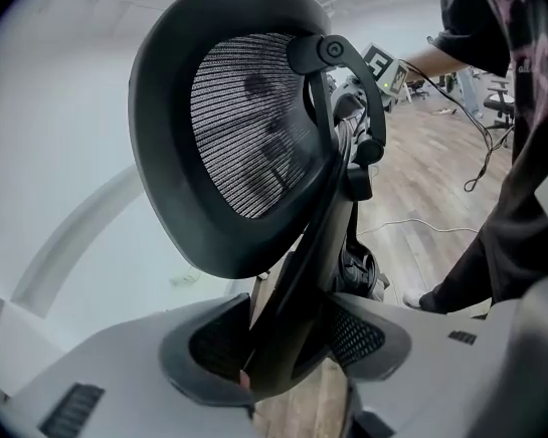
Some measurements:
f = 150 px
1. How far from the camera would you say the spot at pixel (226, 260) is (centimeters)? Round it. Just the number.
10
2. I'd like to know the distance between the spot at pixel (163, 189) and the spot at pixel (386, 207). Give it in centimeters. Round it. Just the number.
153
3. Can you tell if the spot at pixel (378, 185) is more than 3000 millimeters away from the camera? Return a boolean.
False
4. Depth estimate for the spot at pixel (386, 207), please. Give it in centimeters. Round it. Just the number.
116
